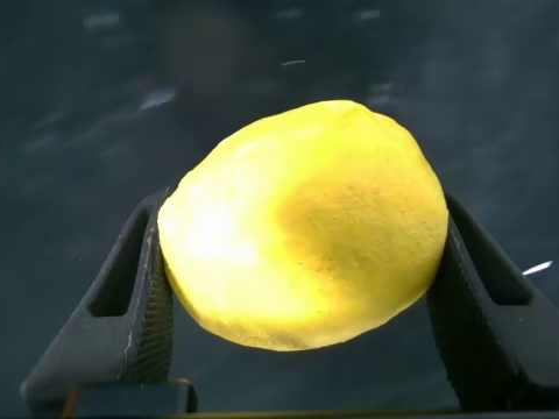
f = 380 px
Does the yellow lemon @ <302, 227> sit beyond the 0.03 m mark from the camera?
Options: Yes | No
Yes
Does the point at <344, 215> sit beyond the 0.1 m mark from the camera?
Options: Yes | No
No
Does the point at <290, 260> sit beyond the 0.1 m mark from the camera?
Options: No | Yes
No
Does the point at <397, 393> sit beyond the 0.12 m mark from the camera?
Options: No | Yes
Yes
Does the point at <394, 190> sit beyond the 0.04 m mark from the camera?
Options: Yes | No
Yes
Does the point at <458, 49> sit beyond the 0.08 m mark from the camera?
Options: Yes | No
Yes
